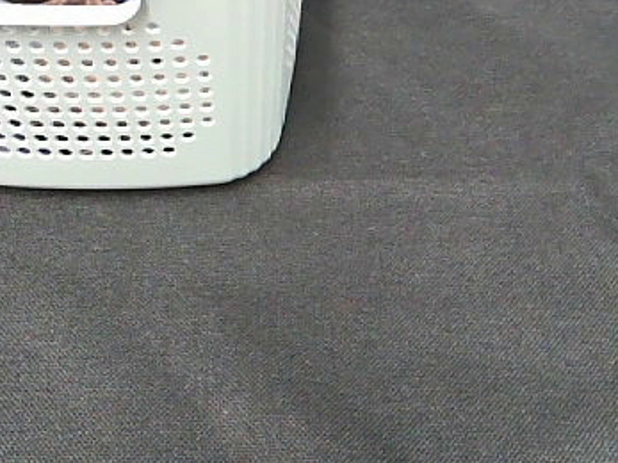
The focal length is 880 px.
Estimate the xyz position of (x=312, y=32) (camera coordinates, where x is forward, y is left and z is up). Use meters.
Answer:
(0.544, -0.002, 0.124)

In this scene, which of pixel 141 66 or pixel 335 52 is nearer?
pixel 141 66

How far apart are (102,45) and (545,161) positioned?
0.248 m

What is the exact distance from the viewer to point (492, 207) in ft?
1.519

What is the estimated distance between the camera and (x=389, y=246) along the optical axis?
1.459ft

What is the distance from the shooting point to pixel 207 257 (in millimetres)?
437

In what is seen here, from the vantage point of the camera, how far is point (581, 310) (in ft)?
1.397

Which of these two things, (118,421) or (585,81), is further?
(585,81)

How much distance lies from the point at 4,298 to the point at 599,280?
0.941 feet

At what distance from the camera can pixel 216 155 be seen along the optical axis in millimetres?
442

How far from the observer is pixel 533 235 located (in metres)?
0.451

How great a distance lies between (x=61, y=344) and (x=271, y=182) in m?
0.137

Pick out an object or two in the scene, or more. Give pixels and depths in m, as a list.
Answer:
- basket (70, 52): 0.376 m

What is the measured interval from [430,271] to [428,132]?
9.5 cm

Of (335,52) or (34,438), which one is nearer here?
(34,438)

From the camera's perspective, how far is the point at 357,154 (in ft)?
1.583

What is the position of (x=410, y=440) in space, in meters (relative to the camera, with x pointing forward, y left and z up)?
(0.383, -0.043, -0.088)

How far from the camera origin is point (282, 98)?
1.508 ft
